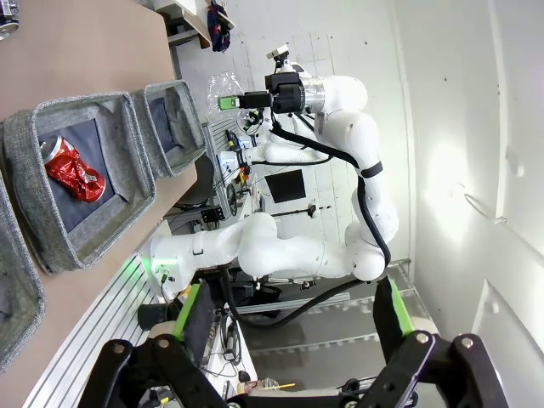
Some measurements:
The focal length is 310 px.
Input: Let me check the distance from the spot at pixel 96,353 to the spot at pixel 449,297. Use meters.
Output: 3.41 m
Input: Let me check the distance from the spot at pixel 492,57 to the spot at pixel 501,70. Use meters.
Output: 0.13 m
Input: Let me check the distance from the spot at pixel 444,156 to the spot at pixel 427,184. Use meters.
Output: 0.63 m
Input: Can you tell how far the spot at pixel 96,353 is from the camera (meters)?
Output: 0.57 m
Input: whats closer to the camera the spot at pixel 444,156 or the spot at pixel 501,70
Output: The spot at pixel 501,70
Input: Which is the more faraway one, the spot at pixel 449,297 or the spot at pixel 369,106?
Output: The spot at pixel 369,106
